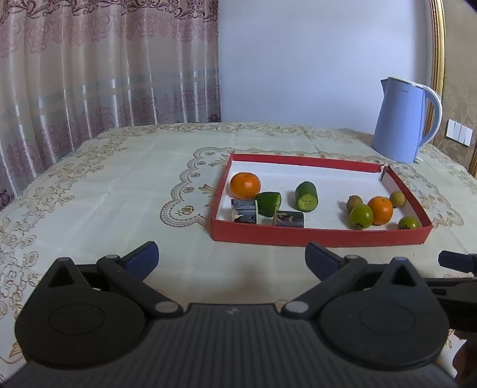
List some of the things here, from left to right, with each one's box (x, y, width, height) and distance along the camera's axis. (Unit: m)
red shallow box: [211, 154, 221, 93], 0.376 m
orange tangerine: [230, 172, 31, 28], 0.317 m
dark sugarcane piece: [231, 199, 26, 25], 0.260 m
green cucumber piece: [255, 192, 26, 25], 0.281 m
dark sugarcane piece: [273, 210, 31, 18], 0.244 m
green cucumber piece: [295, 181, 24, 31], 0.290 m
green round fruit: [346, 195, 17, 18], 0.288 m
green round fruit: [349, 204, 25, 25], 0.256 m
orange tangerine: [368, 196, 25, 29], 0.260 m
blue electric kettle: [372, 77, 70, 86], 0.466 m
green round fruit: [389, 191, 17, 17], 0.292 m
green round fruit: [398, 216, 21, 14], 0.232 m

